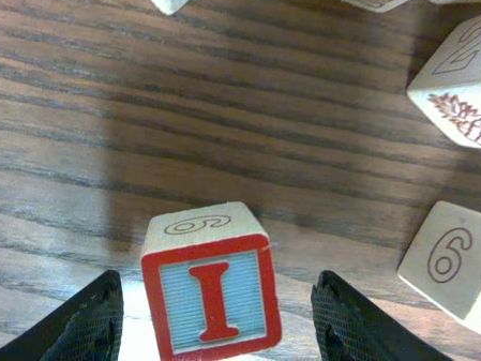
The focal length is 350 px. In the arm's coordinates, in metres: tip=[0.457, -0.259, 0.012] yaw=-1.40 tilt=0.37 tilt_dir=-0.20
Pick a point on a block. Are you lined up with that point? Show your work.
Block: at (206, 259)
Where the gripper would land: (211, 291)
Error right in the image ~ -0.003 m
Error up in the image ~ 0.016 m
Image right, in the arm's axes = (cos(yaw), sin(yaw)) = (cos(-1.40), sin(-1.40)) = (0.170, -0.985)
Image up, in the arm's axes = (-sin(yaw), cos(yaw)) = (0.985, 0.170)
Move = error right * image right + error up * image up = -0.003 * (0.170, -0.985) + 0.016 * (0.985, 0.170) = (0.015, 0.006) m
Goal = tip + move = (0.457, -0.259) + (0.015, 0.006) = (0.472, -0.253) m
Length of the move = sqrt(0.015**2 + 0.006**2) = 0.016 m
Lined up (within 0.02 m)? 0.016 < 0.02, so yes
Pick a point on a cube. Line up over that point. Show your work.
Cube: at (480, 87)
Where the gripper would land: (211, 291)
Error right in the image ~ 0.062 m
Error up in the image ~ 0.055 m
Image right, in the arm's axes = (cos(yaw), sin(yaw)) = (cos(-1.40), sin(-1.40)) = (0.170, -0.985)
Image up, in the arm's axes = (-sin(yaw), cos(yaw)) = (0.985, 0.170)
Move = error right * image right + error up * image up = 0.062 * (0.170, -0.985) + 0.055 * (0.985, 0.170) = (0.065, -0.052) m
Goal = tip + move = (0.457, -0.259) + (0.065, -0.052) = (0.522, -0.311) m
Length of the move = sqrt(0.065**2 + (-0.052)**2) = 0.083 m
Lined up to begin with (within 0.02 m)? 0.083 >= 0.02, so no
